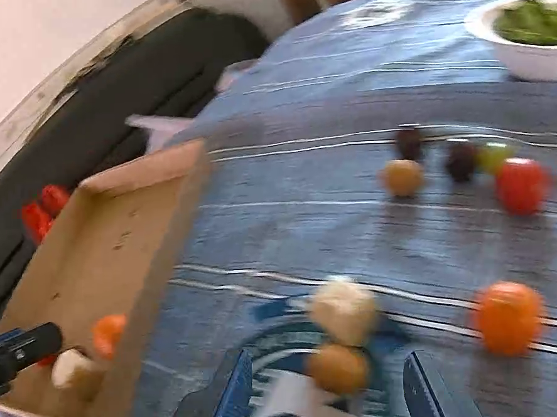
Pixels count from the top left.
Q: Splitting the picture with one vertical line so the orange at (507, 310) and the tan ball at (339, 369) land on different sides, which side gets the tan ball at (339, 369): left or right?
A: left
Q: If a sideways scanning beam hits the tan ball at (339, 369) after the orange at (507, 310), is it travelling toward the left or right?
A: left
